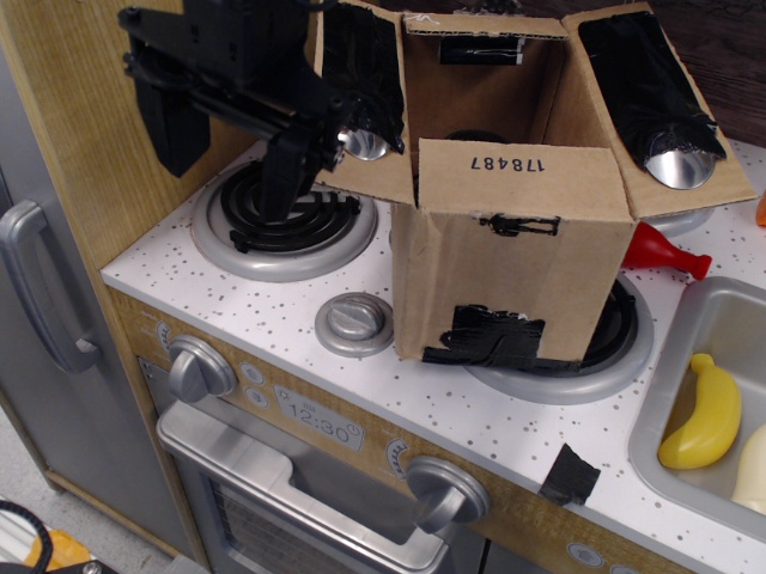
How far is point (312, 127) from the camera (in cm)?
27.8
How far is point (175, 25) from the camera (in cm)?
28.7
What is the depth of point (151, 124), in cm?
30.6
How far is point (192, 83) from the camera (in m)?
0.29
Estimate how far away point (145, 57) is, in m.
0.29
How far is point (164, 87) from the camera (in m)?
0.29
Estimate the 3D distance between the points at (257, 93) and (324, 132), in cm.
3.2
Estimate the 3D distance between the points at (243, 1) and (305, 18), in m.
0.05
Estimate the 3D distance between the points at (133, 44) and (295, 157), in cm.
8.4
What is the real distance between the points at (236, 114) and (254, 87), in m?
0.02
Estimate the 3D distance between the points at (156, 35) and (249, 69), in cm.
4.7
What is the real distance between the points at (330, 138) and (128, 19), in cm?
9.3
